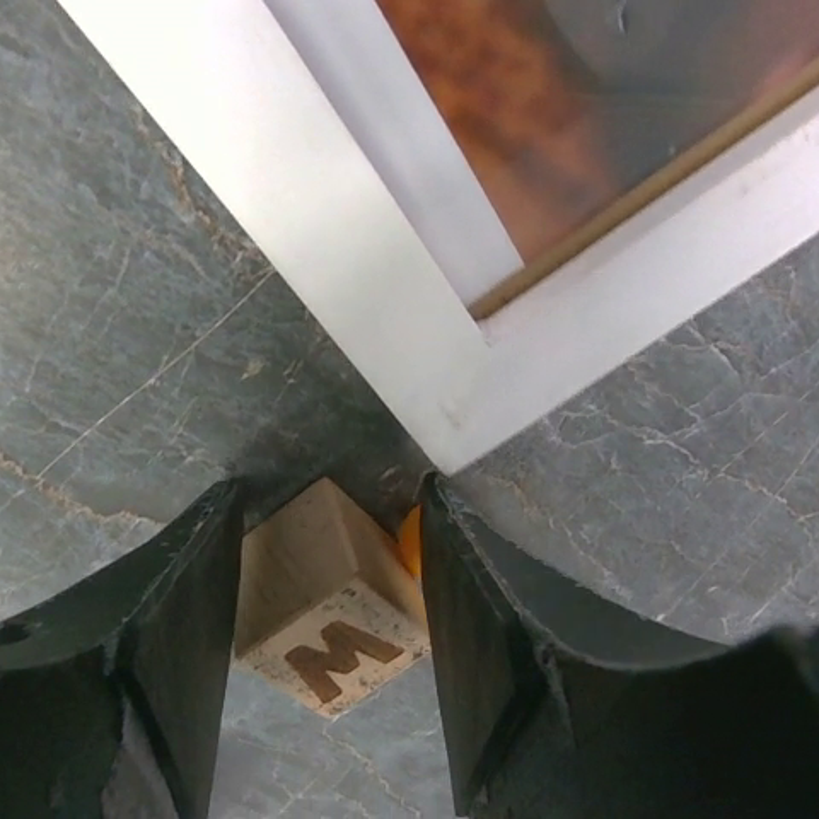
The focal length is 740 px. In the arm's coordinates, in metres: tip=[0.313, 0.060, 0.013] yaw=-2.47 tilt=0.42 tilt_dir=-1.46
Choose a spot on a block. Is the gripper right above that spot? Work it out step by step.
Block: at (328, 606)
Spot straight below the gripper: (329, 494)
Error right in the image ≈ -0.005 m
Error up in the image ≈ -0.008 m
Image right, in the arm's axes = (cos(yaw), sin(yaw)) = (cos(-2.47), sin(-2.47)) = (-0.783, -0.622)
Image up, in the arm's axes = (-sin(yaw), cos(yaw)) = (0.622, -0.783)
Move = error right * image right + error up * image up = -0.005 * (-0.783, -0.622) + (-0.008) * (0.622, -0.783) = (-0.001, 0.009) m
Target = tip + move = (0.313, 0.060) + (-0.001, 0.009) = (0.312, 0.069) m
Length of the move = sqrt((-0.001)^2 + 0.009^2) = 0.009 m
Lined up (within 0.02 m)? 0.009 < 0.02, so yes
